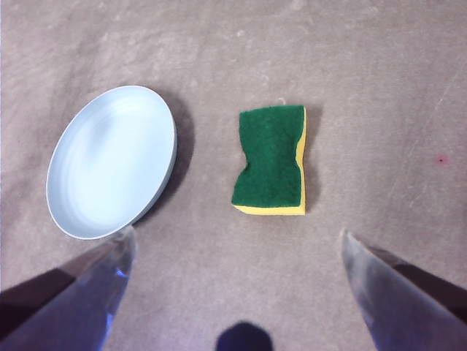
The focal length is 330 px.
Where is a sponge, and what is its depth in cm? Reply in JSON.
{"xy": [270, 159], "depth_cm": 30.1}
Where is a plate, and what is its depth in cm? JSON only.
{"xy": [110, 161], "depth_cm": 42.6}
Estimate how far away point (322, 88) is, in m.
0.340
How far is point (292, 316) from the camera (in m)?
0.284
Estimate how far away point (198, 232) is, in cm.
34.7
